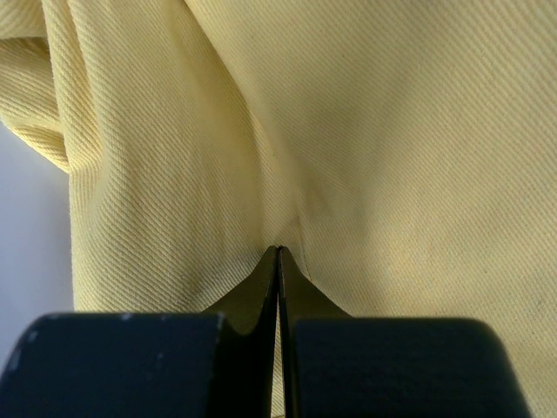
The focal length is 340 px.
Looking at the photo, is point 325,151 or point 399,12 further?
point 325,151

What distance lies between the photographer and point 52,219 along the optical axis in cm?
17.7

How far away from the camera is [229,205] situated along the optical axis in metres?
0.127

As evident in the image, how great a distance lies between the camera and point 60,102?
107 mm

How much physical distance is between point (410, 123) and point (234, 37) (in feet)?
0.220

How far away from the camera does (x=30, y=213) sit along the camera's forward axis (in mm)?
177

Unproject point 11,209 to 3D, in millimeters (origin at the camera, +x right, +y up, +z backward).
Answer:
(-142, 1, -177)

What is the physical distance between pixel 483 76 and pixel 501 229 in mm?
55

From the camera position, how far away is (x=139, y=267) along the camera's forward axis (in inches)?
4.34

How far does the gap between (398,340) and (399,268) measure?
115 millimetres

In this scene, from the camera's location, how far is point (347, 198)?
0.139 metres

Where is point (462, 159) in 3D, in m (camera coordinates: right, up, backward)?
(0.063, 0.018, -0.119)

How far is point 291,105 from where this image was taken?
12.4 cm

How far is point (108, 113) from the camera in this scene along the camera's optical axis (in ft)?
0.345

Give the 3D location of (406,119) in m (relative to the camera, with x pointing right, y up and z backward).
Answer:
(0.043, 0.032, -0.118)

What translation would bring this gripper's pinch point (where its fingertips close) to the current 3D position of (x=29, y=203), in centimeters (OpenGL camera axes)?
(-13.0, 2.1, -2.5)

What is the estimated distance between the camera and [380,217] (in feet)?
0.447

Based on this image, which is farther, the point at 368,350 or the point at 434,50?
the point at 434,50

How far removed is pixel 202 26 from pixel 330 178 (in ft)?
0.237

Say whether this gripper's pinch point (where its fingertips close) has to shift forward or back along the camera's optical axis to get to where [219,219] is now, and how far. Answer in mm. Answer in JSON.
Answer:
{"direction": "back", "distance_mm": 26}

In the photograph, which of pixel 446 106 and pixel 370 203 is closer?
pixel 446 106

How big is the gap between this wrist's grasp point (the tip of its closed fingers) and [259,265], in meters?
0.033

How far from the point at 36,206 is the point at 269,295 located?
152 millimetres

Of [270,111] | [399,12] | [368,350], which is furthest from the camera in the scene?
[270,111]

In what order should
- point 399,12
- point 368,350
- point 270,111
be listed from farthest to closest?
point 270,111
point 399,12
point 368,350

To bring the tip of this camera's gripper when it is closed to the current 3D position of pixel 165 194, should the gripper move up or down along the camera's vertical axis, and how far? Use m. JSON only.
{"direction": "up", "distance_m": 0.022}
